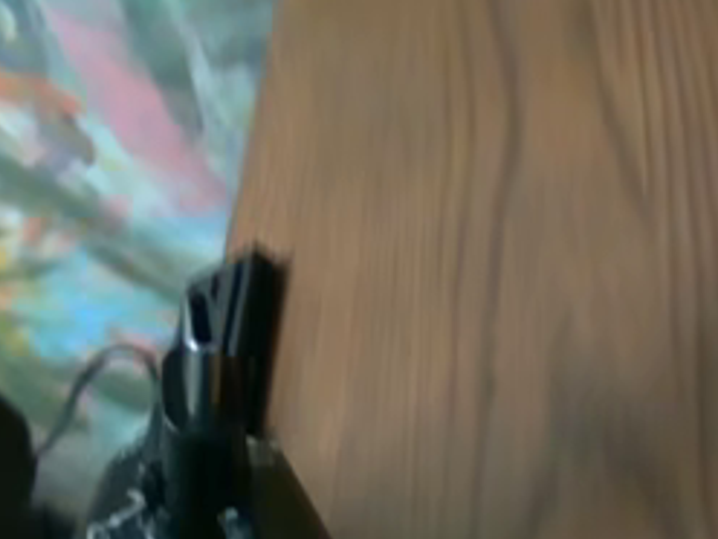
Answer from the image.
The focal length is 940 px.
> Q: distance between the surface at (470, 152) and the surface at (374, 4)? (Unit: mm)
200 mm
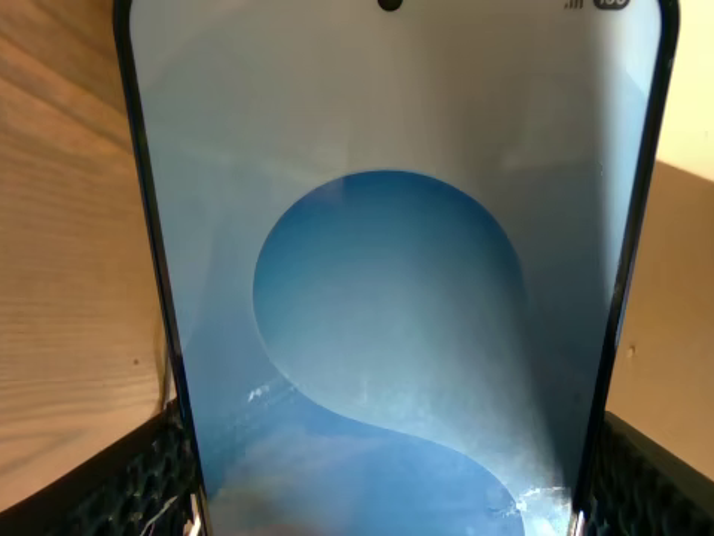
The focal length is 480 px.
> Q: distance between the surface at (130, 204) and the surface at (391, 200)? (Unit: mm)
250 mm
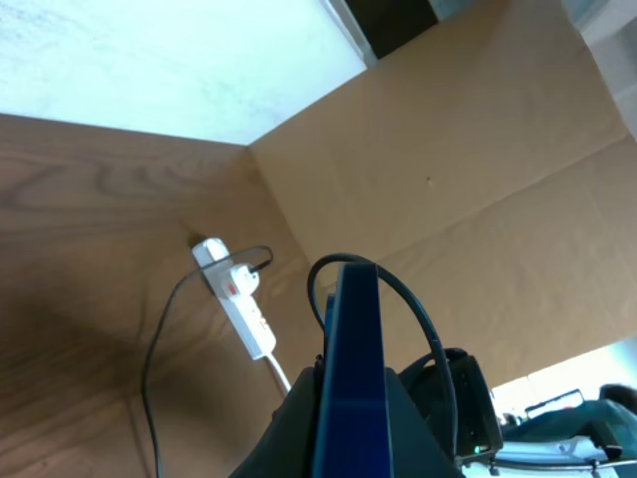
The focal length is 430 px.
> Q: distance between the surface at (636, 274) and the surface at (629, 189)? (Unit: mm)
181 mm
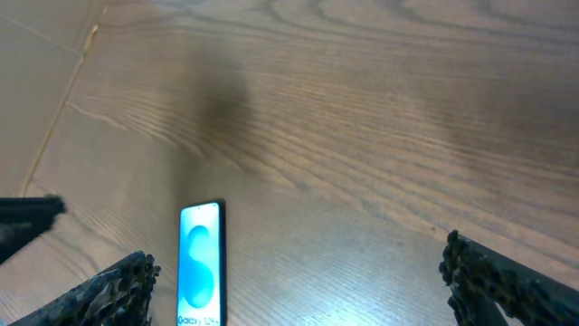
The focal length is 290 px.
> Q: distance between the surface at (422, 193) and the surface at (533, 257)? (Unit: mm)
95 mm
